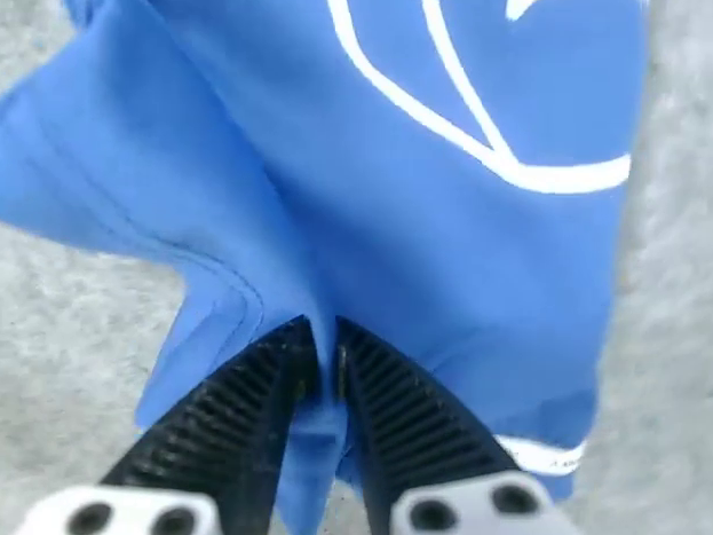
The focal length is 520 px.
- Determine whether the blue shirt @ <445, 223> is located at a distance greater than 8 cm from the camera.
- Yes.
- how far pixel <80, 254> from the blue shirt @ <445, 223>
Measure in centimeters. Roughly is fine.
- About 11 cm.
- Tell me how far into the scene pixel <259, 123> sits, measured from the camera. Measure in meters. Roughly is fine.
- About 0.13 m.
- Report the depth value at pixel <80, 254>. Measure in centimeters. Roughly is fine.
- About 16 cm.
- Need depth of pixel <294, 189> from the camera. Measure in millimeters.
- About 137 mm.
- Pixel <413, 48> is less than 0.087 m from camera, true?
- No.
